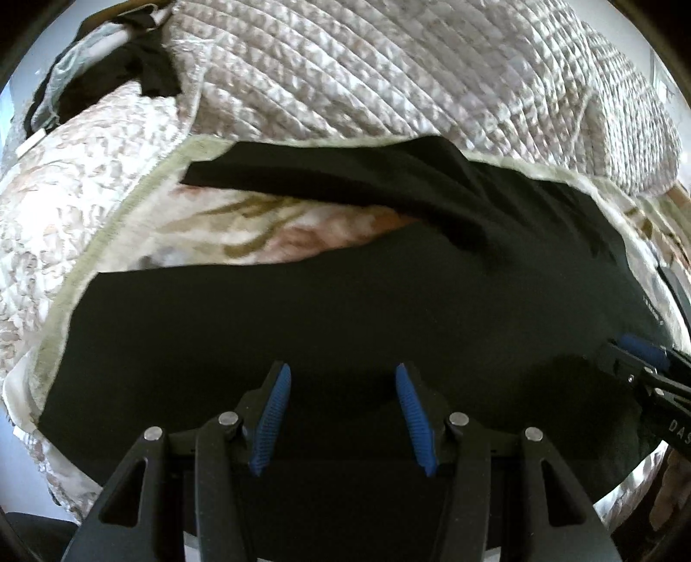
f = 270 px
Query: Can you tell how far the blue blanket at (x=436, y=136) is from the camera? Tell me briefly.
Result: I can't spot any blue blanket.
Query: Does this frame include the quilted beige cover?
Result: Yep.
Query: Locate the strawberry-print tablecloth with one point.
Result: I can't answer that: there isn't a strawberry-print tablecloth in the photo.
